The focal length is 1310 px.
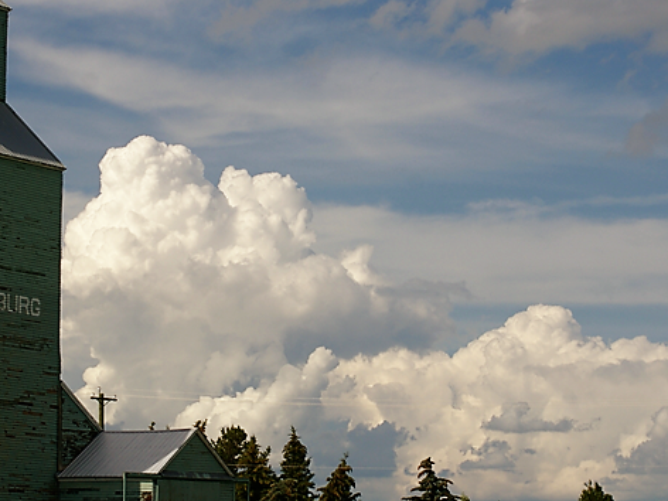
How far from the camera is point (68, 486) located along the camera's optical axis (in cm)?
4434

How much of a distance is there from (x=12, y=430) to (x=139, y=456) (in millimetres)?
4344

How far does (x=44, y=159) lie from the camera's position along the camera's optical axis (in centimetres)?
4563

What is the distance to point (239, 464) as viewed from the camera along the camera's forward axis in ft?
255

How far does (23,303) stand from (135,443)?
246 inches

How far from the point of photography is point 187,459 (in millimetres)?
44346

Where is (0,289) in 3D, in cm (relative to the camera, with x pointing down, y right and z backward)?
(129, -1105, -4312)

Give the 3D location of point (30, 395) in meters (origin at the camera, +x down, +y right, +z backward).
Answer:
(4.92, -10.29, -44.07)

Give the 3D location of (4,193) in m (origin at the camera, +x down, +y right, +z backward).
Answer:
(-1.93, -11.06, -43.72)

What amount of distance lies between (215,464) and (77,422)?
205 inches

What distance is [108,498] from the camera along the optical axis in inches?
1708

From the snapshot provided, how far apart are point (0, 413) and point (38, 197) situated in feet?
25.1

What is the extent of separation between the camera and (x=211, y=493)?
44.8 meters

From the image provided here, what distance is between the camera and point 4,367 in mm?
43020

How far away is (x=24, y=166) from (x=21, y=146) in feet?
3.24

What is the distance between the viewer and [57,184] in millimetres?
45951

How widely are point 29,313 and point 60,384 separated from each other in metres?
2.94

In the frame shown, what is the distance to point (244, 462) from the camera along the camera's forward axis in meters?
77.6
